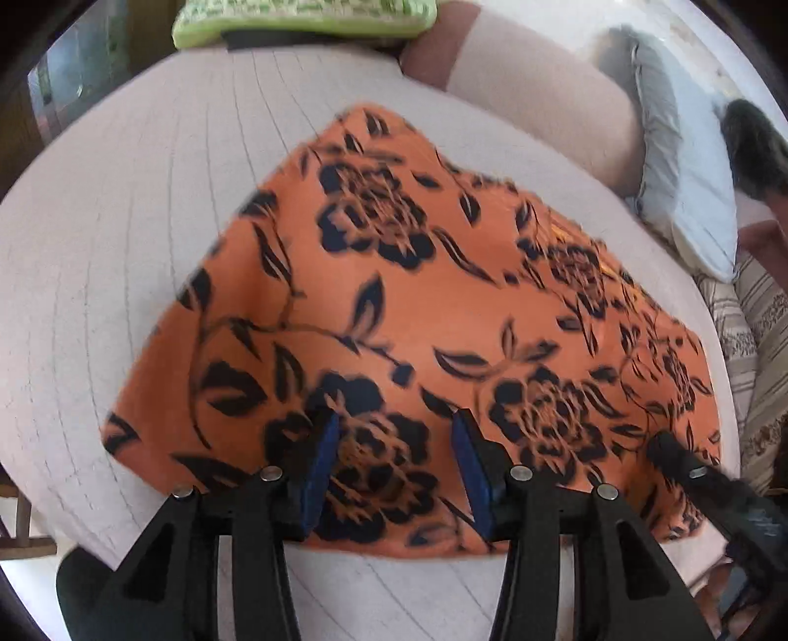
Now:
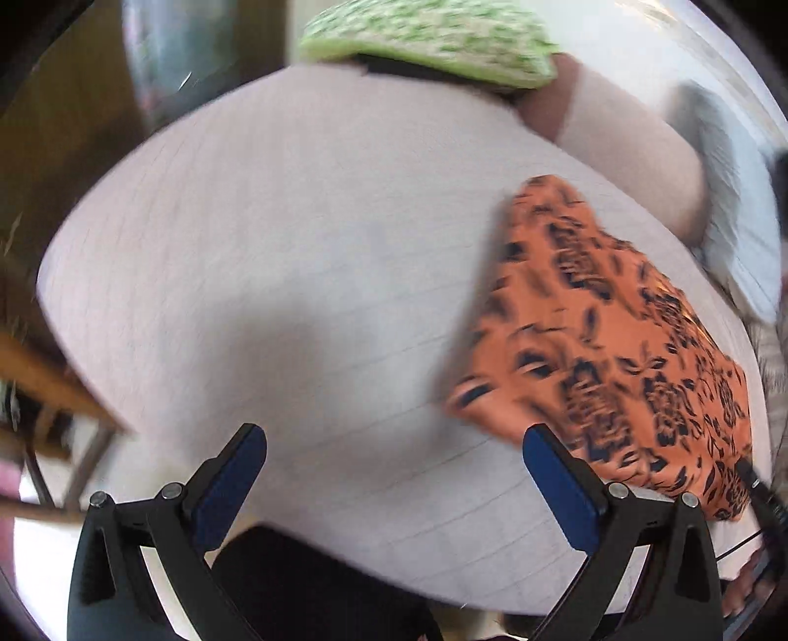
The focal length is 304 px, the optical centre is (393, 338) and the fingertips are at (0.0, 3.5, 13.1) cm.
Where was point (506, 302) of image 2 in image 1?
[201, 280]
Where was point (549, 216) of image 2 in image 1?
[338, 155]
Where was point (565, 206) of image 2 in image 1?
[377, 140]
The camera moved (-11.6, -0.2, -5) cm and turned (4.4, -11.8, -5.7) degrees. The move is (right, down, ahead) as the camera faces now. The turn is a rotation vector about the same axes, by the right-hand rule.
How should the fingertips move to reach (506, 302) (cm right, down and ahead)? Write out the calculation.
Same point in image 1: (201, 280)
Lens distortion: too large to triangulate
Depth: about 16.8 cm
Right of the camera: about 6.6 cm
Down from the camera: about -2.1 cm
Offset = (right, down, depth) - fingertips = (6.6, -2.1, 16.8) - (0.0, 3.5, 13.1) = (6.6, -5.6, 3.7) cm
Between the fingers? no
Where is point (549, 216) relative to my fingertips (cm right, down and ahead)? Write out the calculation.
Same point in image 1: (338, 155)
Lens distortion: too large to triangulate
Depth: about 21.2 cm
Right of the camera: about 13.0 cm
Down from the camera: about -10.1 cm
Offset = (right, down, depth) - fingertips = (13.0, -10.1, 21.2) - (0.0, 3.5, 13.1) = (13.0, -13.6, 8.1) cm
Between the fingers? no
